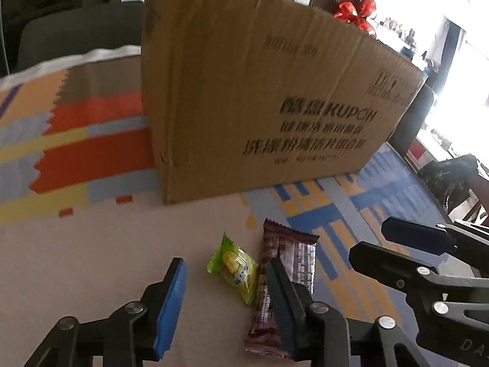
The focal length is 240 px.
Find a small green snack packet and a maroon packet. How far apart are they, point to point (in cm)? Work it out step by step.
Small green snack packet: pixel (230, 262), depth ≈ 13.6 cm
Maroon packet: pixel (294, 245), depth ≈ 16.4 cm
Offset across the image ≈ 4.7 cm
Depth offset = 16.4 − 13.6 = 2.8 cm
Straight-line distance = √(offset across the image² + depth offset²) = √(4.7² + 2.8²) = 5.5 cm
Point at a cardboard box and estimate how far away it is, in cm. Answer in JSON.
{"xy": [260, 90], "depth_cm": 11.3}
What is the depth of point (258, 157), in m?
0.162
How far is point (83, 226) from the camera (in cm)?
14.9
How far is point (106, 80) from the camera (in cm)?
28.8
